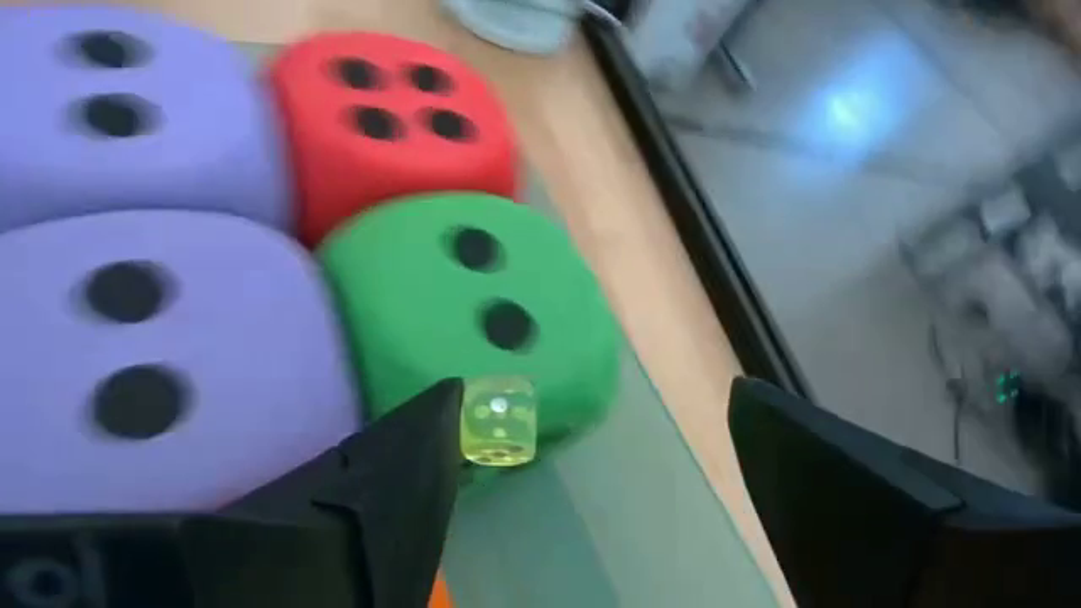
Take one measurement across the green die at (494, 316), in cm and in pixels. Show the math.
Real size ≈ 7.4 cm
Edges: (353, 359), (599, 285)
Size in the image = √((599 − 353)² + (359 − 285)²) = 257 px
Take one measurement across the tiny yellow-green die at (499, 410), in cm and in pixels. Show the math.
Real size ≈ 1.7 cm
Edges: (499, 375), (499, 466)
Size in the image = 466 − 375 = 91 px
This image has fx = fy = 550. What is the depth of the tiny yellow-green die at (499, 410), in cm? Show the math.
Distance from the camera = focal length × real size / size in the image = 550 × 1.7 / 91 = 10.3 cm
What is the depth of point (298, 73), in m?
0.17
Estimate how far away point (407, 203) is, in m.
0.16
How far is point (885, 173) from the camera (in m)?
2.63
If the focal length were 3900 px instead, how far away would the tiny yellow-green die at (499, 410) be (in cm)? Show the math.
Distance from the camera = focal length × real size / size in the image = 3900 × 1.7 / 91 = 72.9 cm
